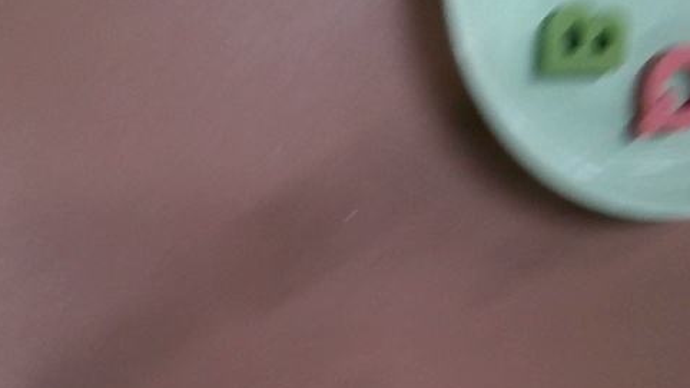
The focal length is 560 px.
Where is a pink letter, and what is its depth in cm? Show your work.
Location: (673, 90)
Endpoints: (675, 46), (675, 132)
Size in pixels = 132 − 46 = 86 px
True size ≈ 3.3 cm
Depth = focal length × true size ÷ size in pixels = 560 × 3.3 ÷ 86 = 21.5 cm
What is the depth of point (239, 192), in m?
0.225
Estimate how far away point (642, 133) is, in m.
0.221
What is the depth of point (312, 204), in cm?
22.8
